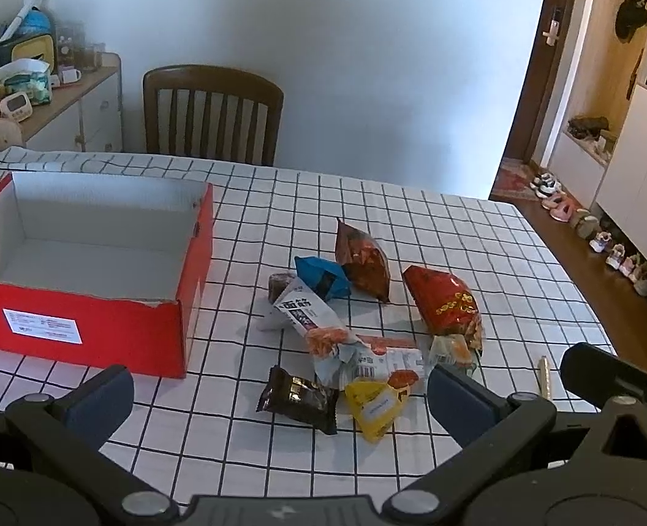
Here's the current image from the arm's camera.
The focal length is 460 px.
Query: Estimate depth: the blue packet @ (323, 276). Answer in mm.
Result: Its depth is about 493 millimetres.
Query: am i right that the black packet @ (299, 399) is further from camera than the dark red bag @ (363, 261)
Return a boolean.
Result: False
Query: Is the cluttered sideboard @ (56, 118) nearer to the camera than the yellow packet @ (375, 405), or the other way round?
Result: Should be the yellow packet.
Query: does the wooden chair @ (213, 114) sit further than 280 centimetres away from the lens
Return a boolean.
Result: False
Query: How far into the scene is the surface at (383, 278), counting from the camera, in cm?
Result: About 53.5 centimetres from the camera.
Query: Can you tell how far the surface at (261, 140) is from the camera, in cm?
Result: That's 128.3 centimetres.
